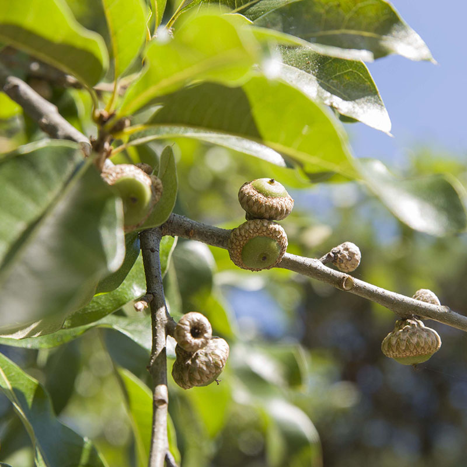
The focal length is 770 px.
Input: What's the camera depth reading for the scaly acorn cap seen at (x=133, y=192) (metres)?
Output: 0.203 m
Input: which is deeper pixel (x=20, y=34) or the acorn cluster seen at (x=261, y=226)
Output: the acorn cluster seen at (x=261, y=226)
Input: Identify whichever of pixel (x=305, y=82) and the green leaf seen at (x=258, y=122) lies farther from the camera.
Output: pixel (x=305, y=82)
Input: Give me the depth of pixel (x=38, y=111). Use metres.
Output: 0.282 m
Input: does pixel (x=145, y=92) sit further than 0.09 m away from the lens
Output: yes
